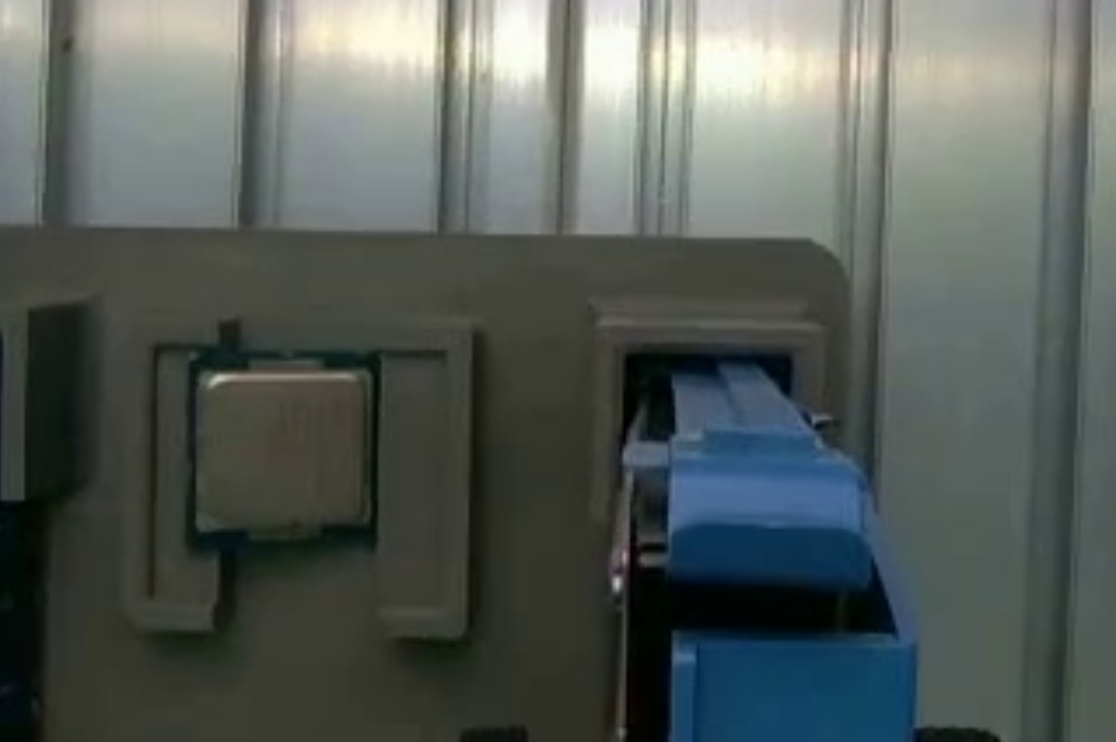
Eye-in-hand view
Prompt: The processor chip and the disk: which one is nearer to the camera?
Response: the disk

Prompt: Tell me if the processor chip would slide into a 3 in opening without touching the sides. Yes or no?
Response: yes

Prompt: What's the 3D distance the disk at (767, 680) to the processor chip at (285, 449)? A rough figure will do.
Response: around 6 in

